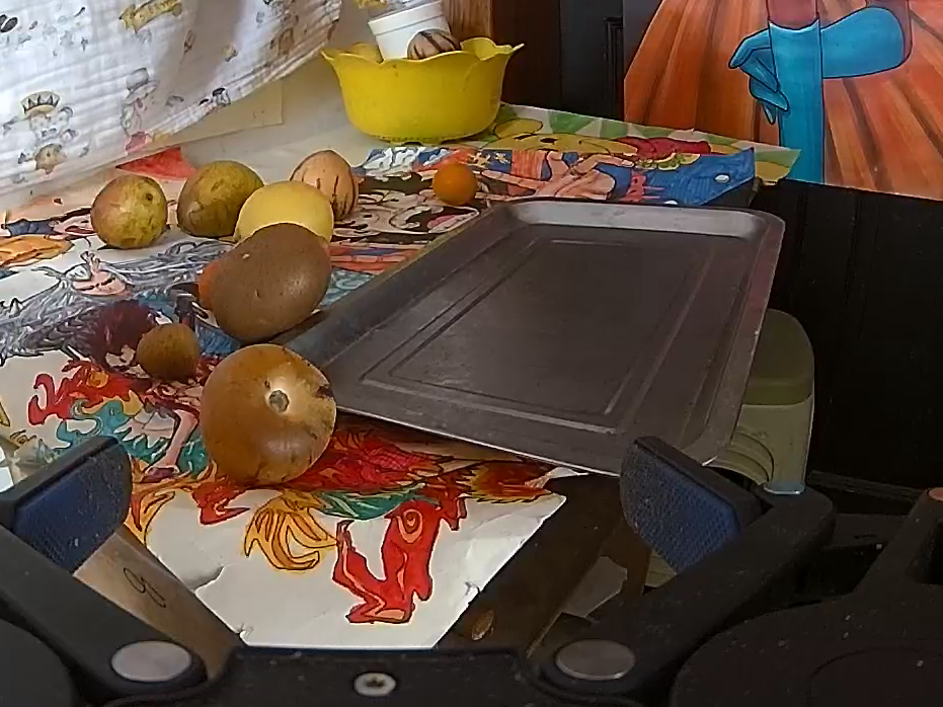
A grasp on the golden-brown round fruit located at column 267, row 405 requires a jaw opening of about 47 mm.
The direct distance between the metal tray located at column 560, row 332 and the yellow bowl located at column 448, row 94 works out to 444 mm.
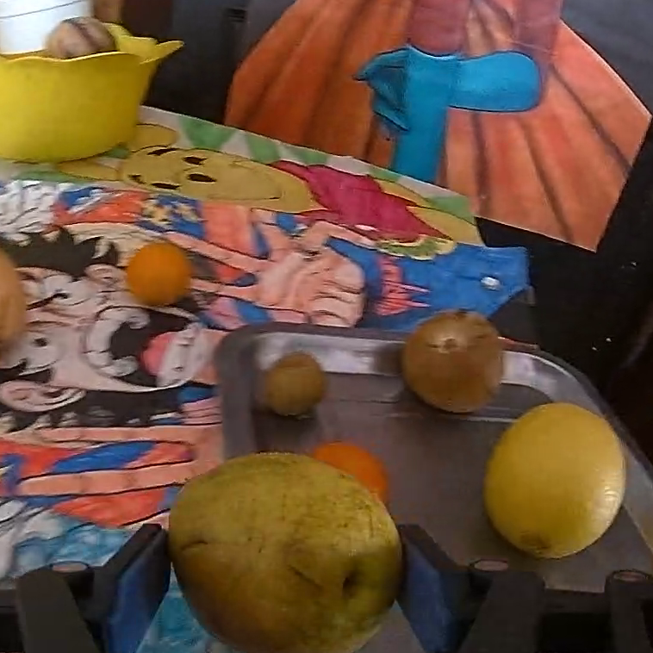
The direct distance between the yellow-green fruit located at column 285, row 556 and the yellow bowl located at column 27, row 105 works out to 415 mm.
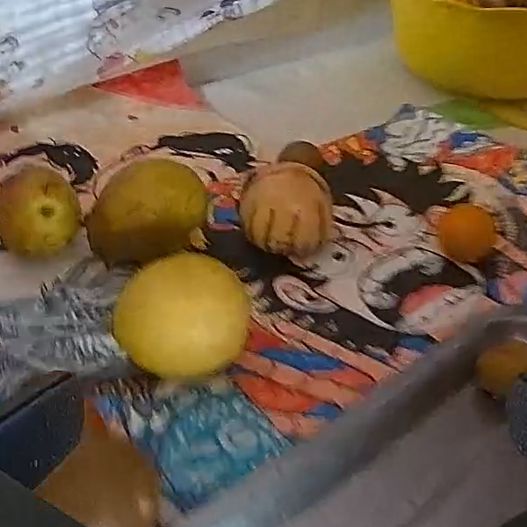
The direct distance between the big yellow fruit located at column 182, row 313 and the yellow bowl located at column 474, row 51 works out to 339 mm.
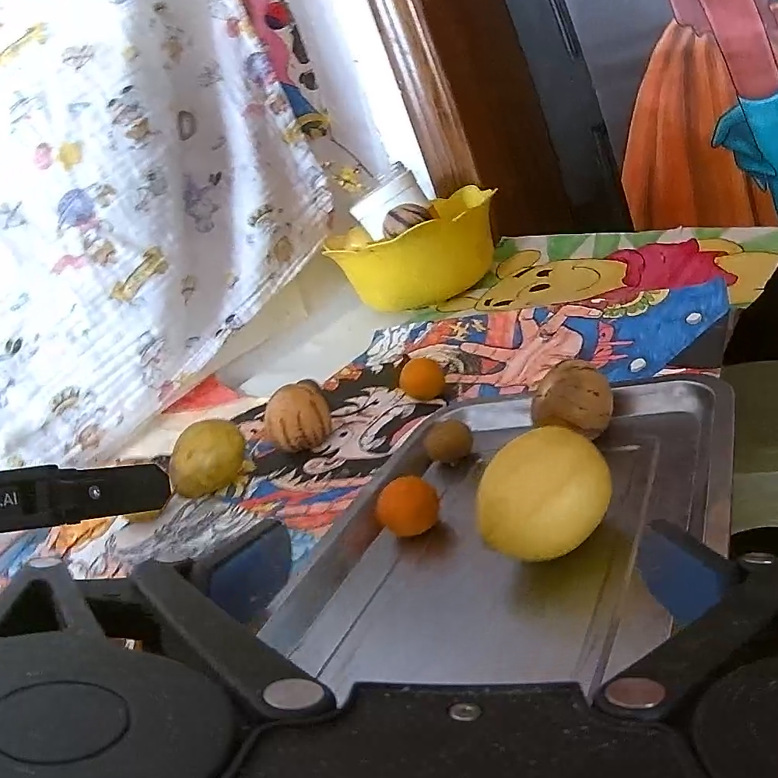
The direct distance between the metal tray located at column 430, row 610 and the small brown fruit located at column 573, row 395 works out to 132 mm.
